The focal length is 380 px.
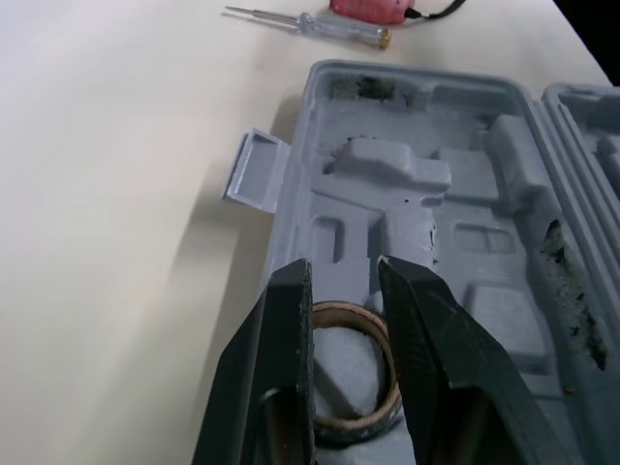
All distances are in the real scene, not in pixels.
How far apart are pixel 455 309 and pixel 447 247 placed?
0.088m

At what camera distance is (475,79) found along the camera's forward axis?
21.1 centimetres

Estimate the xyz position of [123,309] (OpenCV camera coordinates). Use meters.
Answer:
(-0.069, 0.027, 0.138)

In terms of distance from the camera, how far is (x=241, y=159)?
15.4 centimetres

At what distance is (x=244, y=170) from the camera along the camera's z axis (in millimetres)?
154

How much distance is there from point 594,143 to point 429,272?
6.96 inches

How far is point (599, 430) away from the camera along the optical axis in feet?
0.365

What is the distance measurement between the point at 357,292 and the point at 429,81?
5.60 inches

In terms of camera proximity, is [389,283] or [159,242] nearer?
[389,283]

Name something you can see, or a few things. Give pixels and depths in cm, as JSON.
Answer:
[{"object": "tape roll", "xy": [340, 313], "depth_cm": 12.5}, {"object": "tool case", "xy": [466, 242], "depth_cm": 15.4}]

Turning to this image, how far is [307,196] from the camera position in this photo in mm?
163

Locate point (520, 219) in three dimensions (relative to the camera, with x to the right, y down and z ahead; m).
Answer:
(0.091, -0.007, 0.164)

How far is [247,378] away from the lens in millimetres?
61

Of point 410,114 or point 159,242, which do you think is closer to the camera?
point 159,242

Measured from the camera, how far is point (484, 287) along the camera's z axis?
140mm

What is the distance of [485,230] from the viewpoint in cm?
15.9

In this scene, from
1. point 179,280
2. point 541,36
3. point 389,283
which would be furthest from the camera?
point 541,36

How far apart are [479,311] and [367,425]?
5.8 cm
